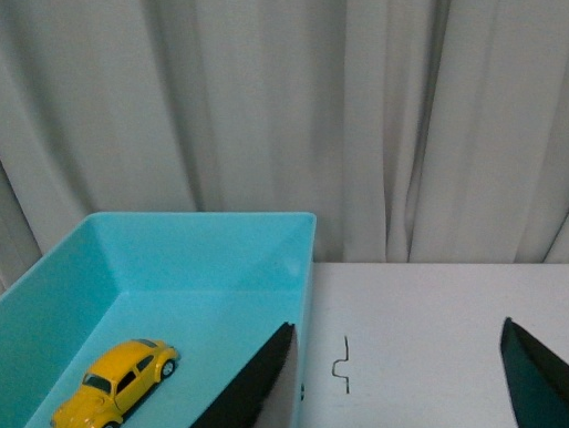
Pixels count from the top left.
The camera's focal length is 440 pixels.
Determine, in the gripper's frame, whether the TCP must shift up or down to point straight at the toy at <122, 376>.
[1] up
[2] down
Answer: 2
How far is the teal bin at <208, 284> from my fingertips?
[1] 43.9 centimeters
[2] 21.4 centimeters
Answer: 1
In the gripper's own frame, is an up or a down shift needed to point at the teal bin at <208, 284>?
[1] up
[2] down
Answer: 2
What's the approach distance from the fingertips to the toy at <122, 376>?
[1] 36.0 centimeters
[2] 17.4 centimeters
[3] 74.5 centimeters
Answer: 2
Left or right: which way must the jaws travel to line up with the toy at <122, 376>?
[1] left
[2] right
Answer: 1
